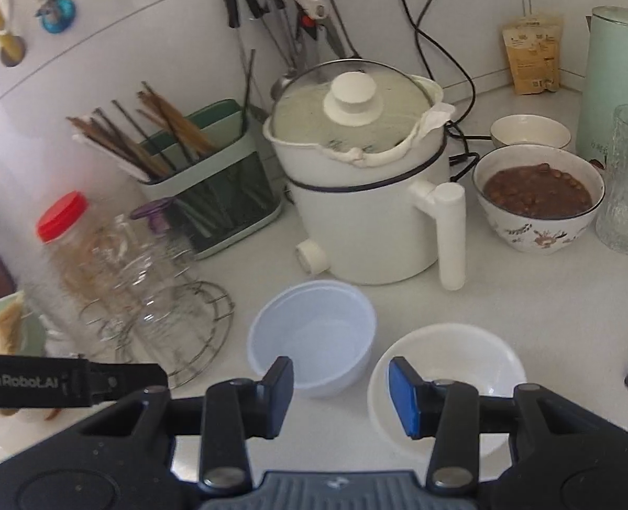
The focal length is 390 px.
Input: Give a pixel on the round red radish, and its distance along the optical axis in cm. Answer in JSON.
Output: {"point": null, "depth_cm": null}
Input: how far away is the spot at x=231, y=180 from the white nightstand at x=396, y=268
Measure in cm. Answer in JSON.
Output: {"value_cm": null}
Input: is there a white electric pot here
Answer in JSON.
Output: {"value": true}
